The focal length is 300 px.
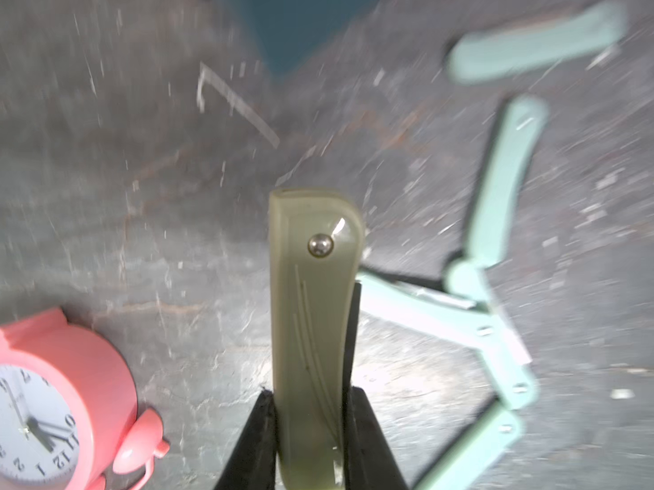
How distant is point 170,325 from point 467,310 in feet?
0.649

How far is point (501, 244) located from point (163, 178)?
225 mm

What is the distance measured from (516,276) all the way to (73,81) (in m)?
0.321

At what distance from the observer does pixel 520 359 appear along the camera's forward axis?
20.4 centimetres

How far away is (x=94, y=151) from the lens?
7.77 inches

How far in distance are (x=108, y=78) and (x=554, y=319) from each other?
332mm

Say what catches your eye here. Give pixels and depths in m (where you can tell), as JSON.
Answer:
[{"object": "olive knife", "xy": [312, 310]}, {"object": "tabletop", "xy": [116, 218], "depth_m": 0.201}]

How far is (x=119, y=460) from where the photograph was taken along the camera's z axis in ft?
0.620

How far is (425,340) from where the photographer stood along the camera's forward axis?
206mm

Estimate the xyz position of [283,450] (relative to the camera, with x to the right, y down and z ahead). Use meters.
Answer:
(-0.012, 0.053, 0.083)

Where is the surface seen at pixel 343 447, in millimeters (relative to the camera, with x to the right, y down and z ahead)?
(4, 52, 83)

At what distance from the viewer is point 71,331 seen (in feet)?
0.647

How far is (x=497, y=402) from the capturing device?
207mm

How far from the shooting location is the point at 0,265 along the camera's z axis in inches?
8.03

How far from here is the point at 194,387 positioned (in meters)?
0.209
